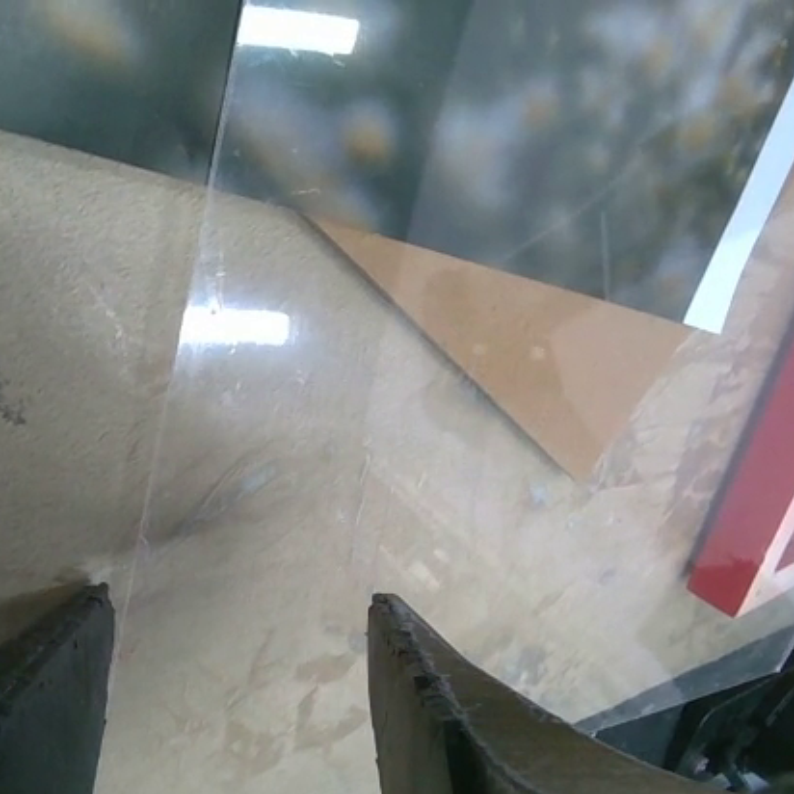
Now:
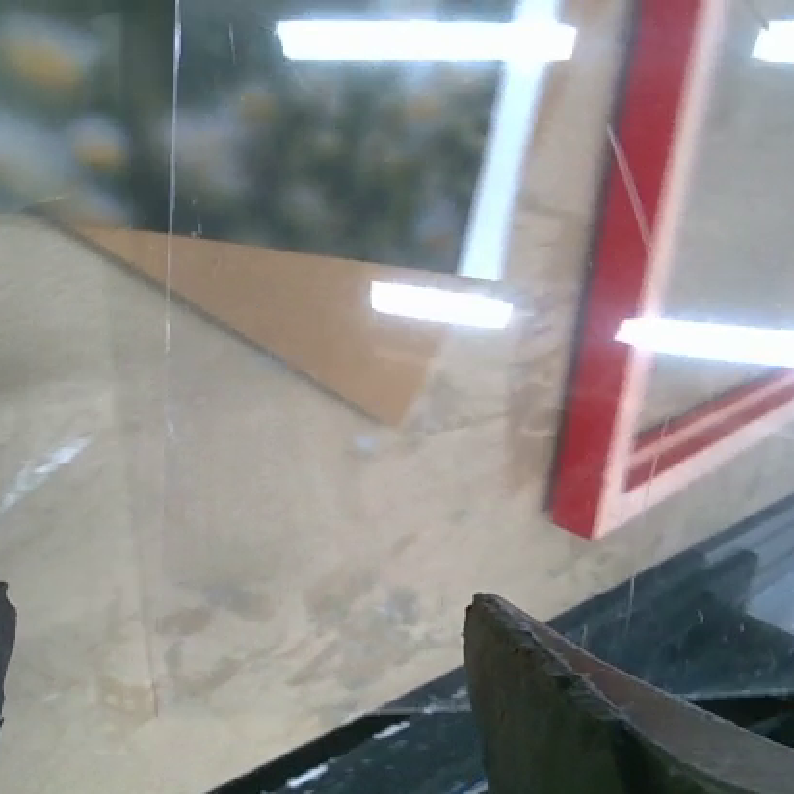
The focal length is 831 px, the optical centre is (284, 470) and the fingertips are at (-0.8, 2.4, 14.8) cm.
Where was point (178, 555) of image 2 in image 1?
[335, 599]
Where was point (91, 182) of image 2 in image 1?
[352, 175]
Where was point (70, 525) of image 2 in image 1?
[238, 559]
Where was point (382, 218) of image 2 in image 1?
[627, 251]
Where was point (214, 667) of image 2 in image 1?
[342, 718]
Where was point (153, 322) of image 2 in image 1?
[372, 342]
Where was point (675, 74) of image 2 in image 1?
out of view
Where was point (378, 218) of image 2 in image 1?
[623, 251]
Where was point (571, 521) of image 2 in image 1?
[708, 588]
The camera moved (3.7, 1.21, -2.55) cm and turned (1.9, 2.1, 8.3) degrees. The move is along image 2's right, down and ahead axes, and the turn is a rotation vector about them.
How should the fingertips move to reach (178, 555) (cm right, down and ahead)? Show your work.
Same point in image 1: (335, 599)
Lens distortion: small
With the camera's turn undone = (335, 599) rotated by (-1.9, -2.1, -8.3) degrees = (325, 620)
Shift in x = 325 − 178 = 147 px
Pixels from centre = 325 − 284 = 41 px
Depth = (focal length × move right − pixels from centre × move ahead) ÷ shift = (831 × 3.7 − 41 × (-2.55)) ÷ 147 = (3074.7 − (-104.55)) ÷ 147 = 3179.25 ÷ 147 = 21.6 cm
Right of the camera = (x − centre x) × depth ÷ focal length = (178 − 284) × 21.6 ÷ 831 = -2.8 cm
Down from the camera = (y − centre y) × depth ÷ focal length = (555 − 470) × 21.6 ÷ 831 = 2.2 cm
From the fingertips = (right, down, depth) − fingertips = (-2.8, 2.2, 21.6) − (-0.8, 2.4, 14.8) = (-2.0, -0.2, 6.8) cm
Is that point where the fingertips would close? no
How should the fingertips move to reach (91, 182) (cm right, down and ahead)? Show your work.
Same point in image 1: (352, 175)
Lens distortion: small
With the camera's turn undone = (352, 175) rotated by (-1.9, -2.1, -8.3) degrees = (280, 202)
Shift in x = 280 − 91 = 189 px
Pixels from centre = 280 − 284 = -4 px
Depth = (focal length × move right − pixels from centre × move ahead) ÷ shift = (831 × 3.7 − (-4) × (-2.55)) ÷ 189 = (3074.7 − 10.2) ÷ 189 = 3064.5 ÷ 189 = 16.2 cm
Right of the camera = (x − centre x) × depth ÷ focal length = (91 − 284) × 16.2 ÷ 831 = -3.8 cm
Down from the camera = (y − centre y) × depth ÷ focal length = (182 − 470) × 16.2 ÷ 831 = -5.6 cm
From the fingertips = (right, down, depth) − fingertips = (-3.8, -5.6, 16.2) − (-0.8, 2.4, 14.8) = (-3.0, -8.0, 1.4) cm
Is that point where the fingertips would close? no
